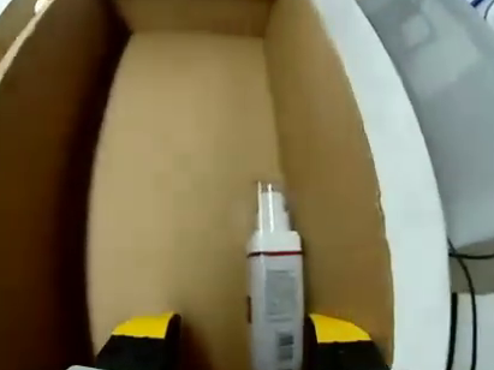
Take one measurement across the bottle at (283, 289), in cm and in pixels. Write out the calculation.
Physical size ~ 3.0 cm
Opposite edges: (247, 291), (304, 289)
Apparent size = sqrt((304 - 247)**2 + (291 - 289)**2) = 57 px
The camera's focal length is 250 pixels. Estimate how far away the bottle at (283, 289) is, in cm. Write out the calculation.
Depth = focal length * physical size / apparent size = 250 * 3.0 / 57 = 13.2 cm
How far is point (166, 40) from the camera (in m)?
0.190
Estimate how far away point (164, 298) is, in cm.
13.6
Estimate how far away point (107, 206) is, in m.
0.144
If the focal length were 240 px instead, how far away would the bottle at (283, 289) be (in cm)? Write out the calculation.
Depth = focal length * physical size / apparent size = 240 * 3.0 / 57 = 12.6 cm
